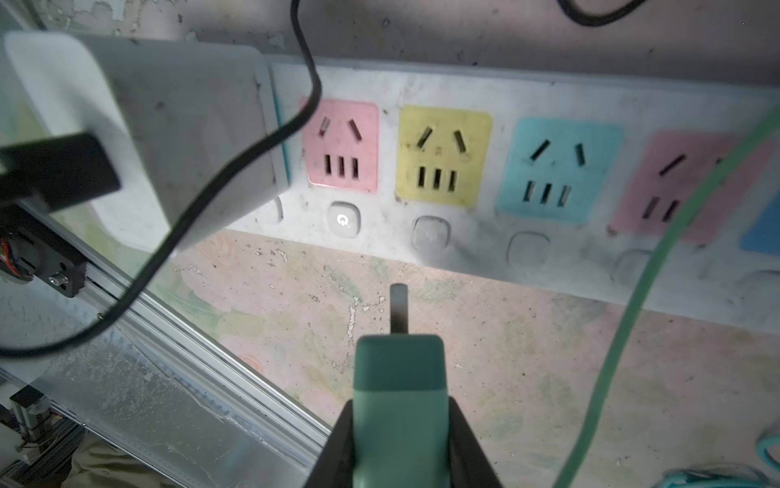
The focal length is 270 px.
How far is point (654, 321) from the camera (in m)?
0.15
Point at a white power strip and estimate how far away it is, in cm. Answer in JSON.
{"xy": [464, 241], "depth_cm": 12.2}
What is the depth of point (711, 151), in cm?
8.7
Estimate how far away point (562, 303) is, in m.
0.16
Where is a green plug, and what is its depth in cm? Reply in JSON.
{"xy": [398, 380], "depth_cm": 7.5}
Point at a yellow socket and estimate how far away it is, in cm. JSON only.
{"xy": [443, 159], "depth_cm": 10.7}
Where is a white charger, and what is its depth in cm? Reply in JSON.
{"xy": [169, 126], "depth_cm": 7.5}
